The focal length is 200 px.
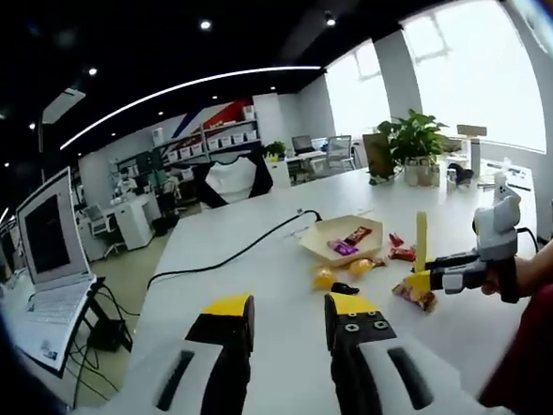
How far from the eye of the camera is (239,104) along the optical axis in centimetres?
470.8

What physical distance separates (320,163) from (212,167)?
7.011 ft

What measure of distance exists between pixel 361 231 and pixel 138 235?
10.588 feet

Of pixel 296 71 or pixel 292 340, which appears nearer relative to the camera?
pixel 292 340

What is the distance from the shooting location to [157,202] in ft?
11.685

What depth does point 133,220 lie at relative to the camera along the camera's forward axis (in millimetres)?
2494

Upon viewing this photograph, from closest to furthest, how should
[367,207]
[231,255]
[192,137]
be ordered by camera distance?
[231,255] < [367,207] < [192,137]

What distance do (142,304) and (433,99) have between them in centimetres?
397.7

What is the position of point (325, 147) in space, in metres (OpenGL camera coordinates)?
(0.829, 1.028, -3.216)

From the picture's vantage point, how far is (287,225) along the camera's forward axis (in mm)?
651

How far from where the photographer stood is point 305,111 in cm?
490.7

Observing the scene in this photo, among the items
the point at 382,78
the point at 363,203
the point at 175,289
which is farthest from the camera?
the point at 382,78

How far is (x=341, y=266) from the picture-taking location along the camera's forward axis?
1.276 feet

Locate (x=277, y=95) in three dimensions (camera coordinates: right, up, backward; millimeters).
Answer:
(-22, 3071, -4800)

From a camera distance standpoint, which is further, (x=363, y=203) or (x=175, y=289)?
(x=363, y=203)

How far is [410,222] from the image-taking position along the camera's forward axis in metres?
0.473

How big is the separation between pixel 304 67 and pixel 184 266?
4058mm

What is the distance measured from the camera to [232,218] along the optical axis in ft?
2.795

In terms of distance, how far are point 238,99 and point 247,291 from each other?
5.344m

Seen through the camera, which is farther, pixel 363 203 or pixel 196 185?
pixel 196 185

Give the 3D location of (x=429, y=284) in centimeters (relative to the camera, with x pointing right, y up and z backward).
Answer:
(20.8, -10.8, -19.5)

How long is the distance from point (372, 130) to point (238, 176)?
9.361ft

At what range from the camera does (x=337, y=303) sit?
93mm
